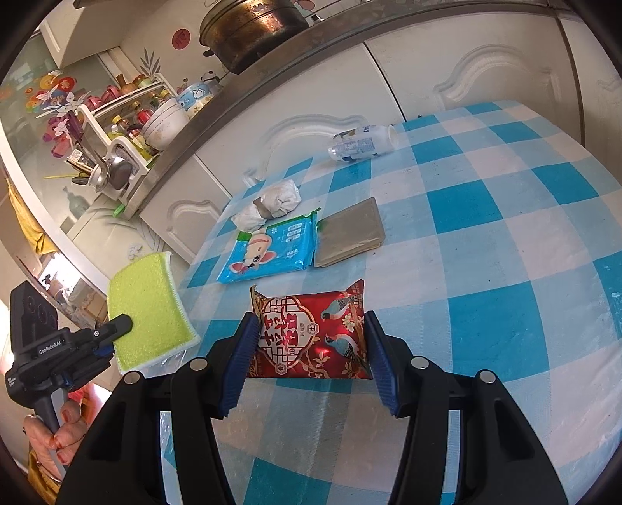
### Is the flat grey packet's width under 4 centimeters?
no

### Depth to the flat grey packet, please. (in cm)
roughly 19.6 centimeters

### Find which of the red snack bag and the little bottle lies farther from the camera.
the little bottle

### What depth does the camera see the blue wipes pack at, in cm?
roughly 24.0 centimeters

